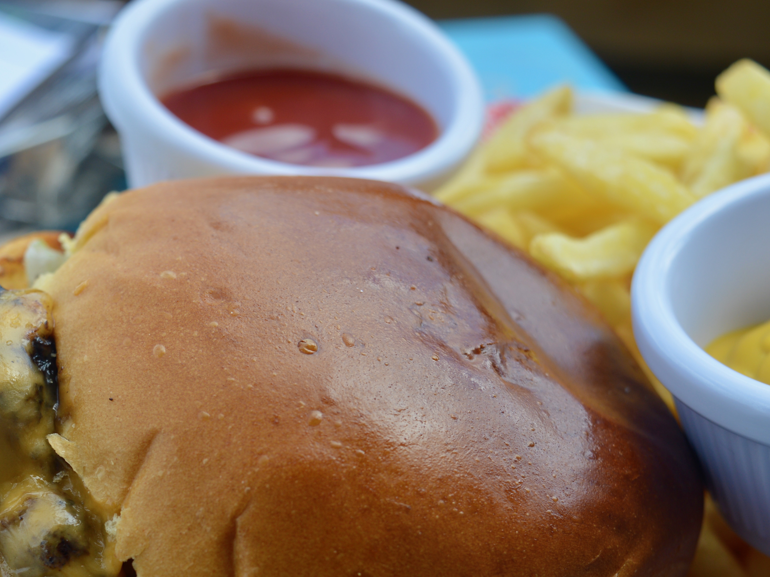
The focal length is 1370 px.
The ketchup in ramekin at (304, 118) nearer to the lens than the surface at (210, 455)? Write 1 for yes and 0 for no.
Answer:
0
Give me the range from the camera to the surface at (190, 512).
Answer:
It's 16.5cm away.
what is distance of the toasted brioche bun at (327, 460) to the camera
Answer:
The depth is 16.5cm.
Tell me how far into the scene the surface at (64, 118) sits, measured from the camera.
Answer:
32.6cm from the camera.
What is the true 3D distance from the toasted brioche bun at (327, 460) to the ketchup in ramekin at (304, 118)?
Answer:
Best guess: 11.8cm.
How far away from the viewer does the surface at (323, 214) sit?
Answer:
It's roughly 18.9cm from the lens.
